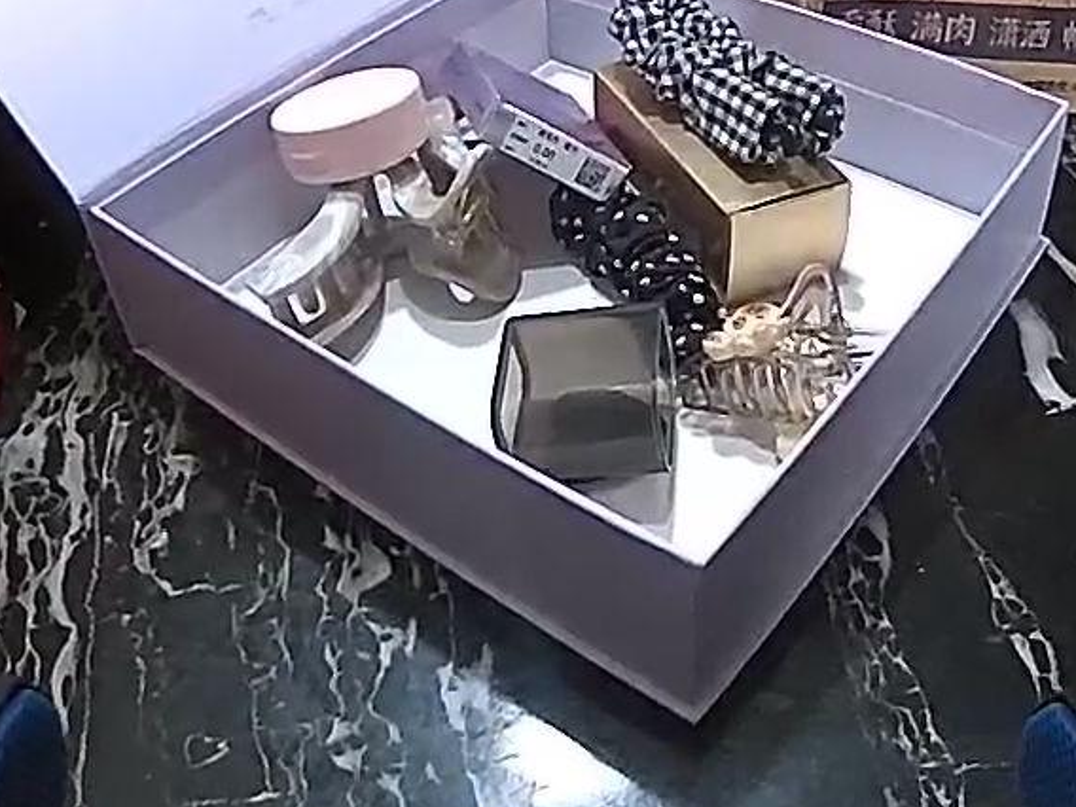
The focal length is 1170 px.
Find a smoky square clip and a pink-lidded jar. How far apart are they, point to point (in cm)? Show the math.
Smoky square clip: pixel (582, 396), depth ≈ 29.9 cm
Pink-lidded jar: pixel (355, 133), depth ≈ 35.0 cm
Offset across the image ≈ 10.3 cm
Depth offset = 35.0 - 29.9 = 5.1 cm
Straight-line distance = √(offset across the image² + depth offset²) = √(10.3² + 5.1²) = 11.5 cm
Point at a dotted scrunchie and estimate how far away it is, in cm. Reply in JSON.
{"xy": [631, 237], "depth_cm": 35.5}
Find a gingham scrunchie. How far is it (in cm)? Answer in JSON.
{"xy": [724, 63], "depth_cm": 36.1}
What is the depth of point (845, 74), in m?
0.395
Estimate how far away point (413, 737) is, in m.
0.266
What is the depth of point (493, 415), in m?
0.318
